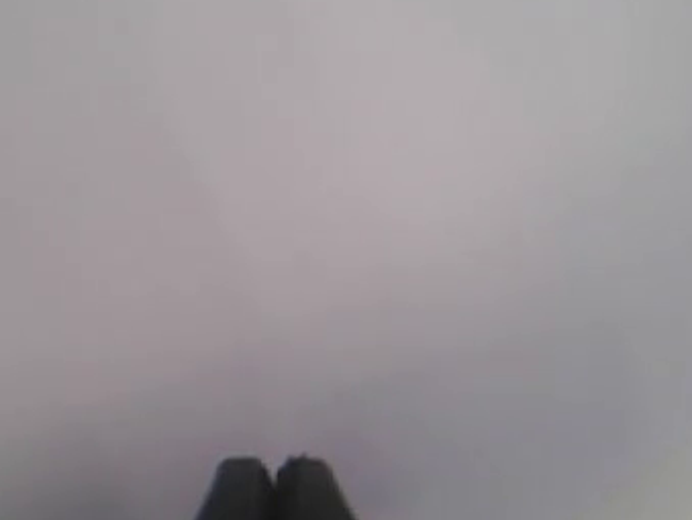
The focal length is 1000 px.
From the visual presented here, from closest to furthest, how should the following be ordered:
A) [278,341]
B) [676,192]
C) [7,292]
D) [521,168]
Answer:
[7,292]
[278,341]
[521,168]
[676,192]

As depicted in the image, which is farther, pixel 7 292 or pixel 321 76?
pixel 321 76

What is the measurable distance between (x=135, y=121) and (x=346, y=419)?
2.03 inches

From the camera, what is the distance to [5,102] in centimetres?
12.0

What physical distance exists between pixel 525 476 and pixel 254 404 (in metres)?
0.052

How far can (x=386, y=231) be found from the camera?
0.151 m

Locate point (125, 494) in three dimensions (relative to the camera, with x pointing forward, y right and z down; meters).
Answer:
(0.124, -0.028, 0.029)

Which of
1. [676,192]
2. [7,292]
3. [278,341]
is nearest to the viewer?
[7,292]

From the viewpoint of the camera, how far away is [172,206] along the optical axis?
0.131 metres

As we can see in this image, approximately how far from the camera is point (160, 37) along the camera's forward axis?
0.435ft

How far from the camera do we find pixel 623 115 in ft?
0.600

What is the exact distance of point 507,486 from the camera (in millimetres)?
161

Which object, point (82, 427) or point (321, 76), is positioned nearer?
point (82, 427)

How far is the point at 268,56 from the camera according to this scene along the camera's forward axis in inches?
5.59

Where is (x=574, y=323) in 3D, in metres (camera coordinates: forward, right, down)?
(0.173, 0.038, 0.011)

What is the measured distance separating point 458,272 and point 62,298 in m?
0.064

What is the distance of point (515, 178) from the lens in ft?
0.549

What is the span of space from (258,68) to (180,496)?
60 millimetres

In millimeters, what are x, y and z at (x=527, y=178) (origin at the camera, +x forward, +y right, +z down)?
(169, 30, -13)

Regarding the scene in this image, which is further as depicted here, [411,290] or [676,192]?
[676,192]

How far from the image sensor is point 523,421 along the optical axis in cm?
16.4

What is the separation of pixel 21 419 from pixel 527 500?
0.084 metres

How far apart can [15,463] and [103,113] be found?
0.148ft
